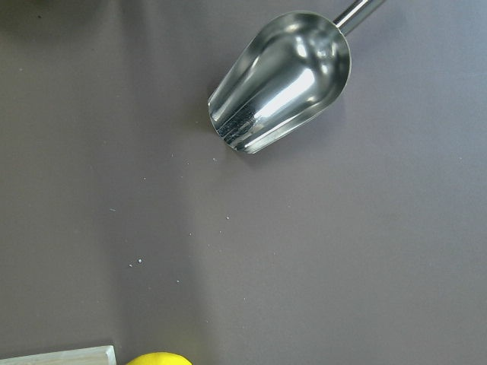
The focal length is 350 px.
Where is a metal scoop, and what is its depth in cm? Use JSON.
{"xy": [284, 80], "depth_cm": 33.8}
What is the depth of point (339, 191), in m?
0.370
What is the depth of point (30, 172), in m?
0.369
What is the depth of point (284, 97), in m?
0.340
